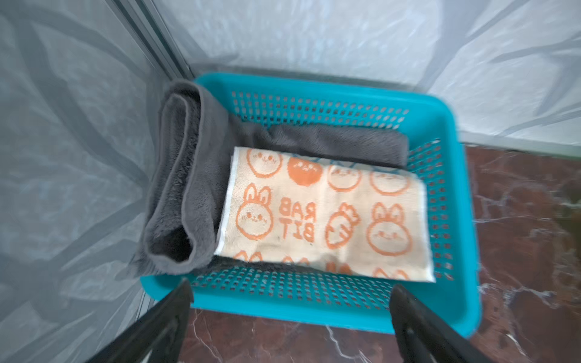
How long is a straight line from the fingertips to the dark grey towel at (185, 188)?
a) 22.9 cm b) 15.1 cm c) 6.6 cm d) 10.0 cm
b)
